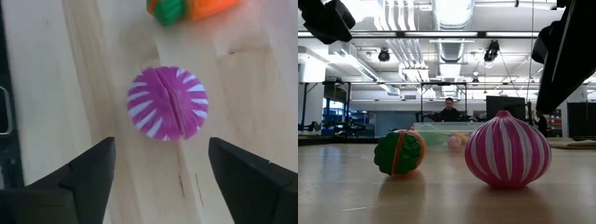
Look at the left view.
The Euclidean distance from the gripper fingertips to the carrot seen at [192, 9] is 11 cm.
